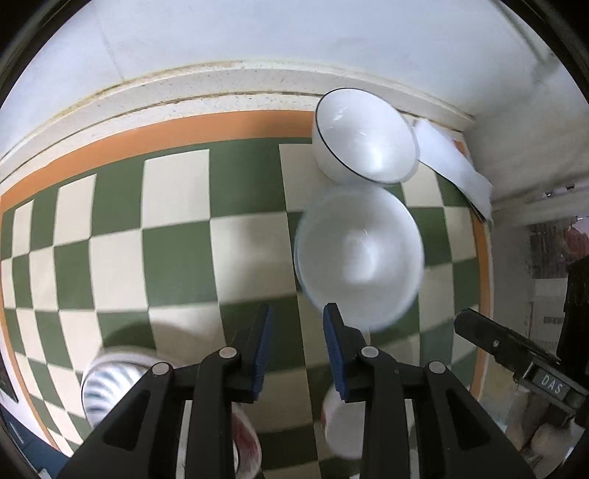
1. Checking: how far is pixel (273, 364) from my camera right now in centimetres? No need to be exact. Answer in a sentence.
The depth is 20 cm.
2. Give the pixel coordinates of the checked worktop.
(176, 236)
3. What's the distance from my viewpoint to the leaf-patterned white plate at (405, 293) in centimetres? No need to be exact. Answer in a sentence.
I can't find the leaf-patterned white plate in this picture.
